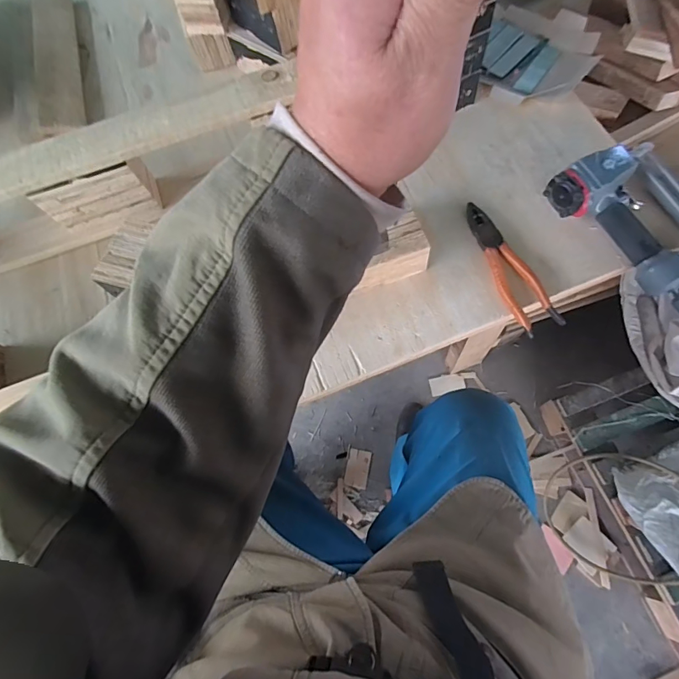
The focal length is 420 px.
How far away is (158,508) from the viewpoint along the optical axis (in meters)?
0.211

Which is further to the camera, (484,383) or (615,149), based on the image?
(484,383)

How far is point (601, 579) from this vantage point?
93.0cm

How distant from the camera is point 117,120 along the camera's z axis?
0.546 m

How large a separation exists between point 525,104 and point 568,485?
2.858ft

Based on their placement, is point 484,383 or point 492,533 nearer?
point 492,533

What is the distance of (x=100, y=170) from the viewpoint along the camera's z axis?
1.773ft

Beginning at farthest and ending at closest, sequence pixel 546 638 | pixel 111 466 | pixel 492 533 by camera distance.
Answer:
1. pixel 492 533
2. pixel 546 638
3. pixel 111 466

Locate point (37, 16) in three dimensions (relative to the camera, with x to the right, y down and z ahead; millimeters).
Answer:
(-582, -630, 856)

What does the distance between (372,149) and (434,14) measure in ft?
0.160

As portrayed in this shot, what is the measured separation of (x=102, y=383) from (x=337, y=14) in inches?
7.11

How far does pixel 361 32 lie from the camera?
133 millimetres

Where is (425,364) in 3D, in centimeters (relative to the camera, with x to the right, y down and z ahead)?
(24.3, 6.6, 115.5)

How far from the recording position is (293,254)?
18.8 centimetres

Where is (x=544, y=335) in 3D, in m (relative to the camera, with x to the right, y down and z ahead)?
(0.600, -0.015, 1.187)

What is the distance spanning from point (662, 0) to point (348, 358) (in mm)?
994

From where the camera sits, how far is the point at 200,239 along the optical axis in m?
0.199

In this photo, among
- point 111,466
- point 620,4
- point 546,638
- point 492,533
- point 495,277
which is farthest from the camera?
point 620,4

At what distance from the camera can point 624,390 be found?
95.5 cm

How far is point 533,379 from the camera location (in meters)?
1.113

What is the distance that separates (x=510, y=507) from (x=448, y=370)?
65.7 cm

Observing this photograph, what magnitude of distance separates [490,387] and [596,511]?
37.6cm

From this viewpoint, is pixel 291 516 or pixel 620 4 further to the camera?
pixel 620 4
